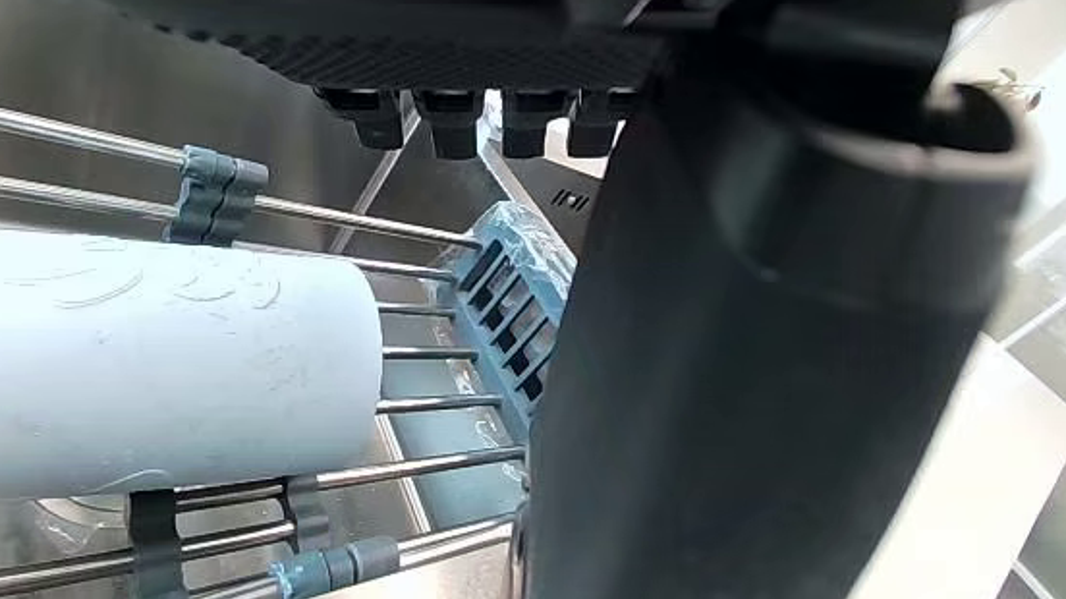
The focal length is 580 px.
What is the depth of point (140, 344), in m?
0.173
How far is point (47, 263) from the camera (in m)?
0.175
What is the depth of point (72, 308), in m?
0.169
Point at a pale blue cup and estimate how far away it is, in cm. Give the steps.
Location: (151, 366)
Opposite edges: (155, 488), (162, 243)
Apparent span = sqrt((162 - 155)^2 + (488 - 243)^2) = 245 px
Real span: about 7.7 cm
Distance = focal length * real span / apparent span = 580 * 7.7 / 245 = 18.2 cm
